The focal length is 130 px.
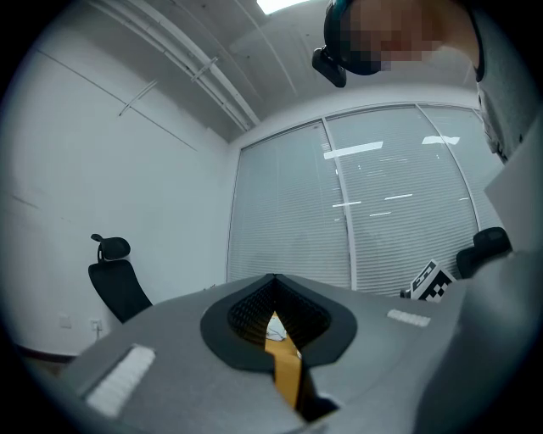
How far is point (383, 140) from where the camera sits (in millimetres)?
770

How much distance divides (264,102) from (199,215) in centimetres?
194.2

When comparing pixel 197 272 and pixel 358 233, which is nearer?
pixel 358 233

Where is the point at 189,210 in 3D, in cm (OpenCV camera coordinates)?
(-80.4, -5.1, 112.0)

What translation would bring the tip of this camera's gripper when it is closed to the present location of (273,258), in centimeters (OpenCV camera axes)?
(0.2, 28.3, 85.6)

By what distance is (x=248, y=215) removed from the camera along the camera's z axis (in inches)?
46.84

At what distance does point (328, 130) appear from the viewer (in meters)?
1.016

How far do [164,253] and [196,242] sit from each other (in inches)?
12.71

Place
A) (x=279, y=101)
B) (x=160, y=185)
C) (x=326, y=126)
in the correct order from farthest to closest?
(x=279, y=101) → (x=326, y=126) → (x=160, y=185)

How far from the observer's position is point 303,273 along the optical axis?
2.743 ft

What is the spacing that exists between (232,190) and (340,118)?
1.361 m

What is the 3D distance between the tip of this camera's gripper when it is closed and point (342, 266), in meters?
0.811

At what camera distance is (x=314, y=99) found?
1.199 m

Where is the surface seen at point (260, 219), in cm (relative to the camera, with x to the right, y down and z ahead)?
(-10.1, 2.8, 111.7)

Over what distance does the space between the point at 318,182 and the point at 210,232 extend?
1.168 m

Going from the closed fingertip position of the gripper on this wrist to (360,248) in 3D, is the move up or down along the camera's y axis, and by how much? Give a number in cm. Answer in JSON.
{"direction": "down", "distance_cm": 15.4}

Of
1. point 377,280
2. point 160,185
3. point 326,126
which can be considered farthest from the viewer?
point 326,126

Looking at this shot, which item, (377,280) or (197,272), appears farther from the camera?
(197,272)

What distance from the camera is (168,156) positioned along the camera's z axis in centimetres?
94.9

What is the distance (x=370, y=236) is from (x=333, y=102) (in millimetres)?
1439

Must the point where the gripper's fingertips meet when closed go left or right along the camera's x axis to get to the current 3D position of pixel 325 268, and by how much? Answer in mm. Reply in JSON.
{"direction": "right", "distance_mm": 343}

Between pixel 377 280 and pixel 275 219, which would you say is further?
pixel 275 219

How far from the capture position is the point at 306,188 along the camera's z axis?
0.992 m

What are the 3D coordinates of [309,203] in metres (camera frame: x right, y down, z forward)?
(0.280, -0.092, 0.949)

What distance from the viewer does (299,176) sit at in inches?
41.37

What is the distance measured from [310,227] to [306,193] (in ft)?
0.895

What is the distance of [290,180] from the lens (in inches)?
42.39
